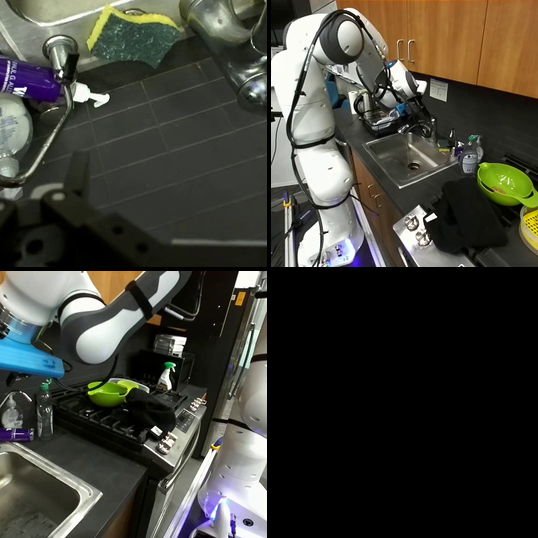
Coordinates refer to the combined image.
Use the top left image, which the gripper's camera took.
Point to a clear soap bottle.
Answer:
[4,126]

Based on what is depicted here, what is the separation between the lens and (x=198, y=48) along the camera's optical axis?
0.536 metres

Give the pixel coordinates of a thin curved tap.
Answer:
(45, 145)

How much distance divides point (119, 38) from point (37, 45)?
0.356 feet

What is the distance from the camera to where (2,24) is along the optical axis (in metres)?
0.409

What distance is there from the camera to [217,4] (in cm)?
41.1

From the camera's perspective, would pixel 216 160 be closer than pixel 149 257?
No

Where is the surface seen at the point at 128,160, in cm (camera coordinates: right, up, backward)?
(-0.8, -4.2, -53.4)

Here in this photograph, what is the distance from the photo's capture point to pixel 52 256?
0.378ft

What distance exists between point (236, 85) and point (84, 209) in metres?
0.304

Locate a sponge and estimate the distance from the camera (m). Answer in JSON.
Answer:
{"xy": [134, 38], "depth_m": 0.441}

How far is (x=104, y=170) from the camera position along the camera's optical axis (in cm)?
53.4

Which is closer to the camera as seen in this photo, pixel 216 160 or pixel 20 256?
pixel 20 256

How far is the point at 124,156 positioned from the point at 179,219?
0.131m

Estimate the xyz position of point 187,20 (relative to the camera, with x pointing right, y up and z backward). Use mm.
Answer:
(69, 147, -446)

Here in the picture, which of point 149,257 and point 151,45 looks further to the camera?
point 151,45

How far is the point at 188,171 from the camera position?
50.8 cm

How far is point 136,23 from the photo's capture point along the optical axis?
42.3 cm

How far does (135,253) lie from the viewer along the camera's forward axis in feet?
0.272

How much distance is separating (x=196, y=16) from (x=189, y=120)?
0.562 feet

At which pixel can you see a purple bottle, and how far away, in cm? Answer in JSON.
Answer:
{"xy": [8, 76], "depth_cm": 41.8}
